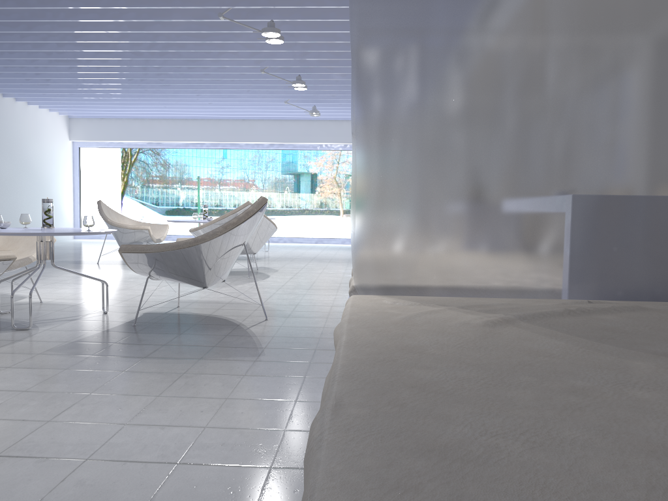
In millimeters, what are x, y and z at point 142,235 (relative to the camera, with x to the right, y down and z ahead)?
(-2168, -174, 6550)

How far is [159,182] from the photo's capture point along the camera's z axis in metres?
13.5

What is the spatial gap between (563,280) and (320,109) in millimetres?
8758

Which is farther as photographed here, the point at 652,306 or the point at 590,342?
the point at 652,306

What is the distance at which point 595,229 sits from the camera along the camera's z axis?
200cm

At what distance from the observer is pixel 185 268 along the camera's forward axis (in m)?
3.26

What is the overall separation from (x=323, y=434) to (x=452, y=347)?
0.53m

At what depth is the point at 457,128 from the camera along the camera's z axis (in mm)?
2009

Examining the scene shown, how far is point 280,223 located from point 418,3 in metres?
11.5

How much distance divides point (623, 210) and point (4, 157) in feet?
33.2

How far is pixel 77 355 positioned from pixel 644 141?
2475 mm

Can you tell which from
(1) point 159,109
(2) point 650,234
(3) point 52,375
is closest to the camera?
(2) point 650,234

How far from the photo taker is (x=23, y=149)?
10.1 m

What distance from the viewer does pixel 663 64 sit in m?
1.97

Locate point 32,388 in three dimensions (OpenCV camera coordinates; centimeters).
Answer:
(-112, 51, 215)

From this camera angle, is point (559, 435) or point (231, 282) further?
point (231, 282)

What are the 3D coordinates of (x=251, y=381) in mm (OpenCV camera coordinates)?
(-324, 517, 2275)

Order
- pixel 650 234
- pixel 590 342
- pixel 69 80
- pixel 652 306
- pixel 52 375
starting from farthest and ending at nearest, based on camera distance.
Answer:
pixel 69 80 > pixel 52 375 > pixel 650 234 > pixel 652 306 > pixel 590 342

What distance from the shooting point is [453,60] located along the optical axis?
201 centimetres

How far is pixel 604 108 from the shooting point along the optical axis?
1.97m

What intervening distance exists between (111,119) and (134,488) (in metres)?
11.4

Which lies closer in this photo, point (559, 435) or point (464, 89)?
point (559, 435)

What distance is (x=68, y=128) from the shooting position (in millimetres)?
11649
